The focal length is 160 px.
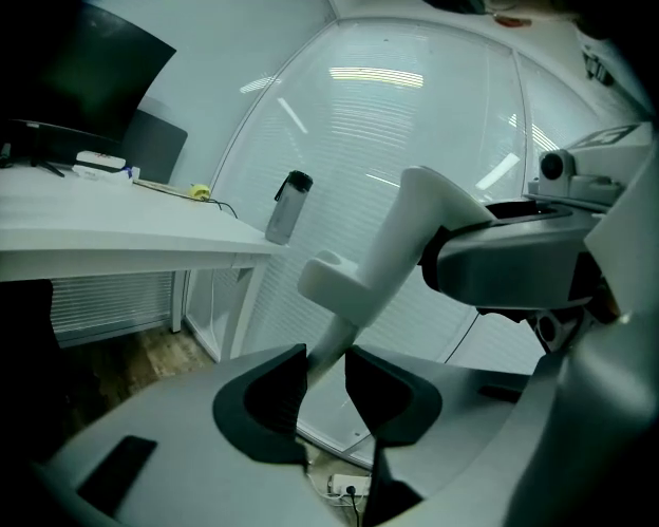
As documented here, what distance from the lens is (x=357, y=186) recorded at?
0.47m

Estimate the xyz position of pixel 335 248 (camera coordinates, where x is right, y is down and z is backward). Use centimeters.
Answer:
(1.8, -4.6, -49.5)

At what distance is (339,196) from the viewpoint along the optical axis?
19.17 inches

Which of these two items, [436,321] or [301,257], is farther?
[301,257]

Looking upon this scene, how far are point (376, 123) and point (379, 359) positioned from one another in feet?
2.16

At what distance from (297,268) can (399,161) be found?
1.586ft

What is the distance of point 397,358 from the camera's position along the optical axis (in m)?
0.08

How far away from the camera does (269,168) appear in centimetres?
57.2

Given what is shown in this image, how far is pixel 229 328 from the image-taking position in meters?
0.46

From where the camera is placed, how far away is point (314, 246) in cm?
51.6

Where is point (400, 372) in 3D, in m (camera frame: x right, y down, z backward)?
(0.035, 0.053, -0.065)

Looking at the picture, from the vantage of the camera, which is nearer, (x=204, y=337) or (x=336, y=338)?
(x=336, y=338)

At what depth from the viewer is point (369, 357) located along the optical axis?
0.272ft

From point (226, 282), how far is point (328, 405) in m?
0.67

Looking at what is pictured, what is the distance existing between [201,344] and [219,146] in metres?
1.06

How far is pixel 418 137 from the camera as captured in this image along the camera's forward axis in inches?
15.63

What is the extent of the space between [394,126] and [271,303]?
0.77 meters

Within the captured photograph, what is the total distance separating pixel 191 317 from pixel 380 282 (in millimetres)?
1162

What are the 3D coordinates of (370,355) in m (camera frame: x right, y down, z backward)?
(0.024, 0.054, -0.085)

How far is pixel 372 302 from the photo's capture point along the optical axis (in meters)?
0.09

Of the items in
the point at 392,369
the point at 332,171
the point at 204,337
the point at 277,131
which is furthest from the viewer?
the point at 204,337

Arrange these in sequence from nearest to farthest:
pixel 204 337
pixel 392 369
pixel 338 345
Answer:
pixel 392 369 < pixel 338 345 < pixel 204 337

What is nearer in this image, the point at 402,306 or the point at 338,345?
the point at 338,345
